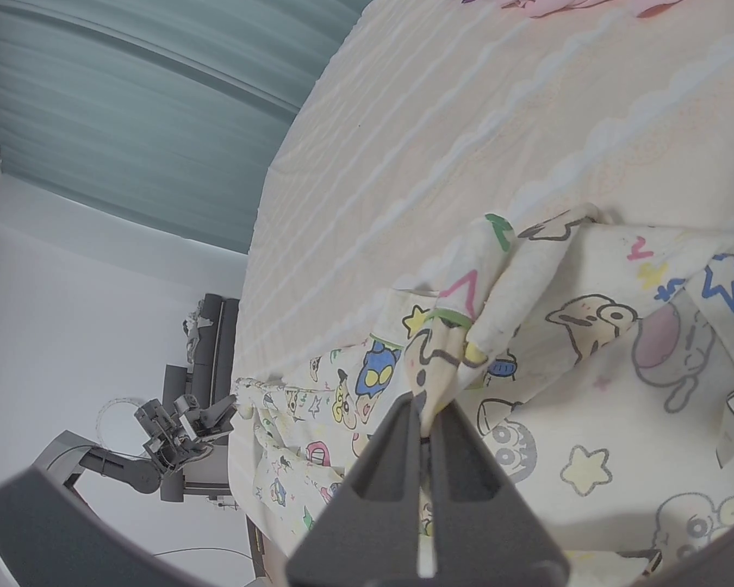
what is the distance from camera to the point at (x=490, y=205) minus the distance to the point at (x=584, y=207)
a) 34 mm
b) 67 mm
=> b)
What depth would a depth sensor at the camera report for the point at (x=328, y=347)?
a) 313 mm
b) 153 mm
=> a)
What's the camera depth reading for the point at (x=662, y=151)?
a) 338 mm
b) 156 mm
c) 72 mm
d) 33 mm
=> c)
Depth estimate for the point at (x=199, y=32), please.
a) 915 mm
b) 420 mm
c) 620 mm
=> a)
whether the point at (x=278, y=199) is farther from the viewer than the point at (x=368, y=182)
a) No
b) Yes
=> b)
